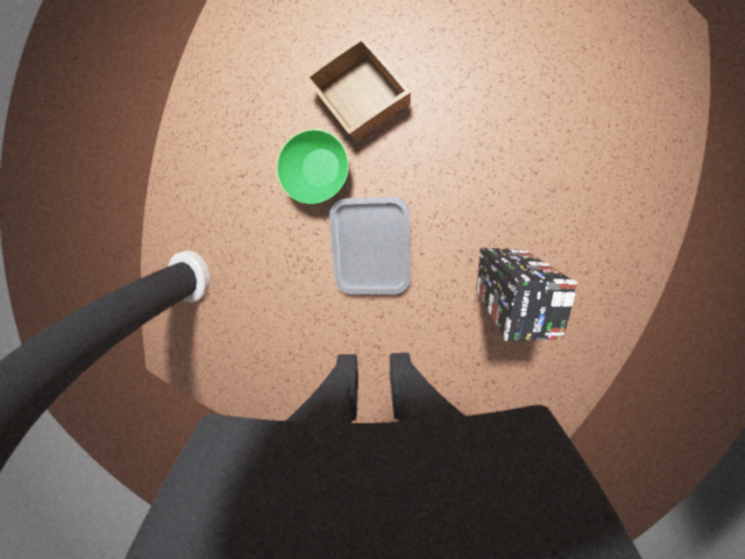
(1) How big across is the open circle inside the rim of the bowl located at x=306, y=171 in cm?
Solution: 9.1cm
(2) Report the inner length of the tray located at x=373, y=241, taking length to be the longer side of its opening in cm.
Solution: 11.6cm
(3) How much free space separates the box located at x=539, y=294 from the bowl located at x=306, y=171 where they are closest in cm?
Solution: 19.6cm
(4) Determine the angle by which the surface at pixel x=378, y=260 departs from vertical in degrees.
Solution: 90 degrees
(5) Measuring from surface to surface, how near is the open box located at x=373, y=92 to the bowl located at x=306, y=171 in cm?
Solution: 1.4cm
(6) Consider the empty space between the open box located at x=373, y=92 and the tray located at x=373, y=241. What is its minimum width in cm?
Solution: 7.9cm
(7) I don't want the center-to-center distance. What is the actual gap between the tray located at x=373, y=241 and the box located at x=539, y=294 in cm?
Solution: 9.6cm
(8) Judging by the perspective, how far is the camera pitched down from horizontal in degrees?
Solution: 71 degrees
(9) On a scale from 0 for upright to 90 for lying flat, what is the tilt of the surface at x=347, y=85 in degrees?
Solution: 90 degrees
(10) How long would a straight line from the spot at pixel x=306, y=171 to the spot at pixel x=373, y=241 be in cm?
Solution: 13.3cm
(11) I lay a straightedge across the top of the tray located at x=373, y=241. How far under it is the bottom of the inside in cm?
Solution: 1.3cm
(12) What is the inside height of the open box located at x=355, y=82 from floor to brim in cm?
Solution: 4.8cm
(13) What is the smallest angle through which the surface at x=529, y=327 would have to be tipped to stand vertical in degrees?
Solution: 90 degrees
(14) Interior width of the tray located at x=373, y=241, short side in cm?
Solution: 9.0cm
